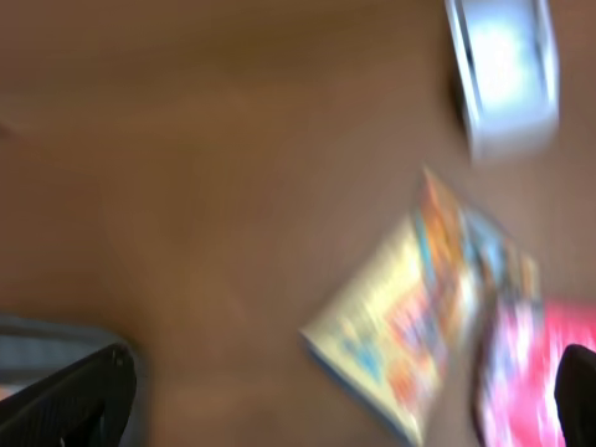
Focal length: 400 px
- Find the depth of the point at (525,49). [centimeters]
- 35.6 centimeters
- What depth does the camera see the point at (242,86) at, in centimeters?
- 51.8 centimeters
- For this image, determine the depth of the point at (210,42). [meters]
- 0.514 meters
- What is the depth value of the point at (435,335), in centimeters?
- 39.1 centimeters
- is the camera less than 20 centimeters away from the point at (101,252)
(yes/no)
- No
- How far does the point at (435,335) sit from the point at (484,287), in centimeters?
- 7.0 centimeters
